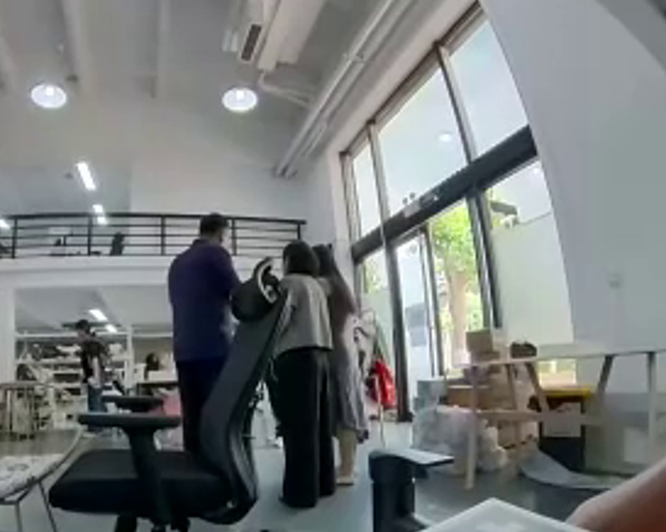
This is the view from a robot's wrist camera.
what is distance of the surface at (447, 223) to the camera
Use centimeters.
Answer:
Approx. 440 centimeters.
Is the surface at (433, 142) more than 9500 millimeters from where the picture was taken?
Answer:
Nope.
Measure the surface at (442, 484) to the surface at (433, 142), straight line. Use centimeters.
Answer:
Approx. 382 centimeters.
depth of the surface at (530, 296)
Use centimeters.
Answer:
Approx. 333 centimeters.
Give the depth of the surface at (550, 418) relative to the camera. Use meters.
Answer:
Approx. 2.12 meters.
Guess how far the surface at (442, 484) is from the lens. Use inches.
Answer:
Approx. 83 inches.
